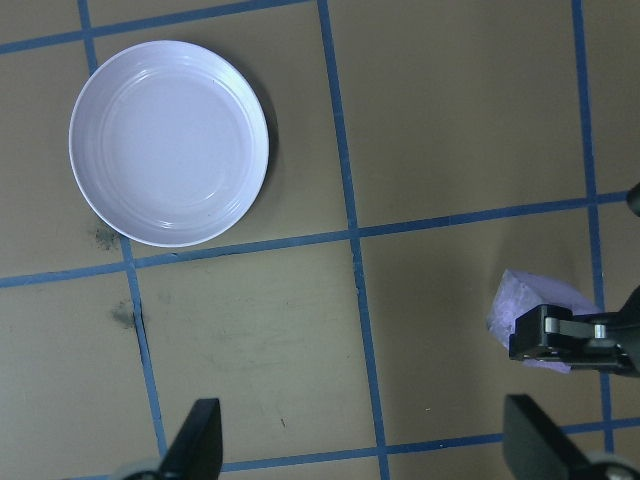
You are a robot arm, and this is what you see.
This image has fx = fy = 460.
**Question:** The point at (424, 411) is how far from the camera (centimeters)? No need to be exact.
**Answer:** 49 cm.

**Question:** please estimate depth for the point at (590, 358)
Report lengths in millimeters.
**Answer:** 314 mm.

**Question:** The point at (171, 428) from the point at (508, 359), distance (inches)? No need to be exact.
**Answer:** 15 in.

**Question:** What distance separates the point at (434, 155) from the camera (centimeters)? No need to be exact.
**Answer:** 47 cm.

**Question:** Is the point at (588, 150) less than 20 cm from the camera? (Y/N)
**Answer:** N.

